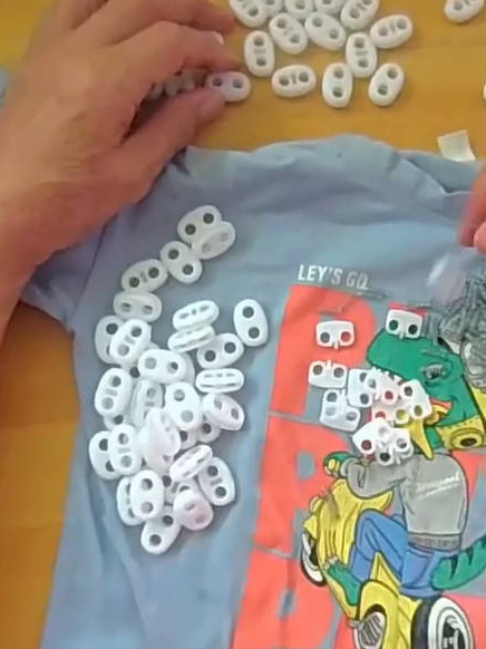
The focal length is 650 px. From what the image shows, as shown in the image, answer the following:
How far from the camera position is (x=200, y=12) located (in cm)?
31.1

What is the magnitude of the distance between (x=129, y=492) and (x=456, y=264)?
19.1cm

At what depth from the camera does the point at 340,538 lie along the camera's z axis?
1.017ft

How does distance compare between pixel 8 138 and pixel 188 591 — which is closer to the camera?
pixel 8 138

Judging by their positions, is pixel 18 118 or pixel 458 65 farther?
pixel 458 65

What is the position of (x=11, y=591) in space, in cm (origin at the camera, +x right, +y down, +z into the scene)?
(-11.3, 13.1, 33.1)

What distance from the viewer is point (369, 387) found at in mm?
314

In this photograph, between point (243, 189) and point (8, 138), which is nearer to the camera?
point (8, 138)

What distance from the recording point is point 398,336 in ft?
1.040

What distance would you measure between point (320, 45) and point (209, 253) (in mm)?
123

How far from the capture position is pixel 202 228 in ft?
1.045

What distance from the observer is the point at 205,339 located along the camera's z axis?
0.312 m

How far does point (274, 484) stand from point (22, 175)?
179 mm

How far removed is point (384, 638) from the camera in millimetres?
305

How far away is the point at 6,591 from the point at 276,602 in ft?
0.438

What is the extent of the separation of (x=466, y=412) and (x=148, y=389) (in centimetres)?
15.4

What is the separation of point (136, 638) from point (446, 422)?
177 millimetres

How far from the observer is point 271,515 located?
31.0 cm

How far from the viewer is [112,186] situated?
0.960 ft

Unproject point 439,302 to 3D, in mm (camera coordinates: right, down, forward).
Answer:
(98, -11, 318)

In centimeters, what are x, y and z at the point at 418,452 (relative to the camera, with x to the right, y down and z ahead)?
(8.5, 6.2, 31.4)
